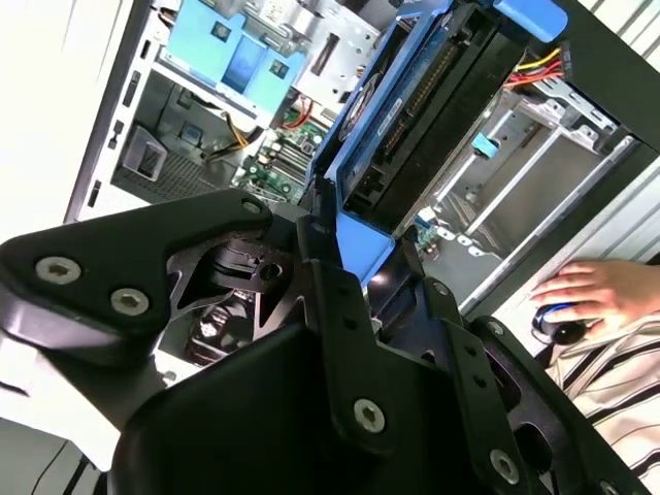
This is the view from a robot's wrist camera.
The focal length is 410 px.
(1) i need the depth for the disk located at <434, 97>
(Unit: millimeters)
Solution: 127 millimeters
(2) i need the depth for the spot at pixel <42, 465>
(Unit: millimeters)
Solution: 1204 millimeters
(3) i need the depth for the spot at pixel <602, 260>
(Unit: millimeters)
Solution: 554 millimeters
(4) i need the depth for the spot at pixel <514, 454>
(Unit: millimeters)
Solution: 72 millimeters
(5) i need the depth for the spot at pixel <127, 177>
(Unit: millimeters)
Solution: 339 millimeters
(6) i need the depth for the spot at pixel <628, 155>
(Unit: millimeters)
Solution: 297 millimeters
